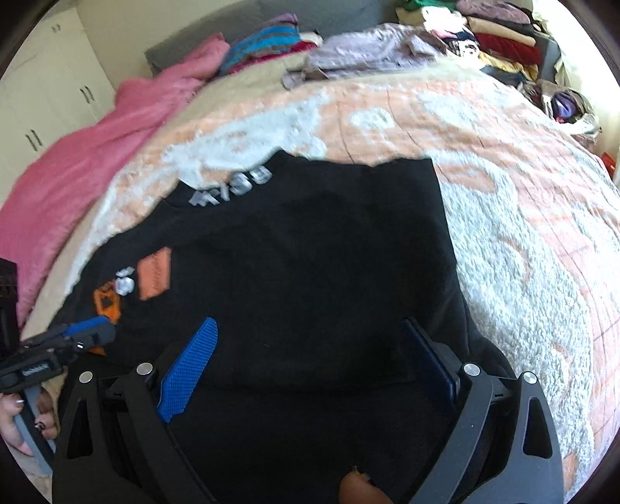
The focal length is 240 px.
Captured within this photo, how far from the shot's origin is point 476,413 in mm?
42

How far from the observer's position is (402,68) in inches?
17.40

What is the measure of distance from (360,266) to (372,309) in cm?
2.8

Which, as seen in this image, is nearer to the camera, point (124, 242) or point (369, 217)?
point (369, 217)

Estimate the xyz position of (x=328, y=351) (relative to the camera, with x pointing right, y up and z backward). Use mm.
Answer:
(10, -52, -119)

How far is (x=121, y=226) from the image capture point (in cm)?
28.5

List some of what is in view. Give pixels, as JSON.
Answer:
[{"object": "pink blanket", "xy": [78, 166]}, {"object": "lavender garment", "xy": [368, 50]}]

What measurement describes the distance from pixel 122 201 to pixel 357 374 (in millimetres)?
486

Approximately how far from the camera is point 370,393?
0.101 meters

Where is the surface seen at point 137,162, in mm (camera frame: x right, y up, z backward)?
(-380, 204, -398)

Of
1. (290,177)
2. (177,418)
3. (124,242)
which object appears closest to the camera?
(177,418)

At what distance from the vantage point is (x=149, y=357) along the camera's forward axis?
132 millimetres

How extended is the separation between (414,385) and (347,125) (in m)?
0.297

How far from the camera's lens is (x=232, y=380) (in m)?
0.118

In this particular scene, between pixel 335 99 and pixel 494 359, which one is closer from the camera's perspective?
pixel 494 359

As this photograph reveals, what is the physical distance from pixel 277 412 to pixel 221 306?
0.259 ft

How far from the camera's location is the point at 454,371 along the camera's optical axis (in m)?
0.065

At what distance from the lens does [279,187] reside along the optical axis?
20.5cm
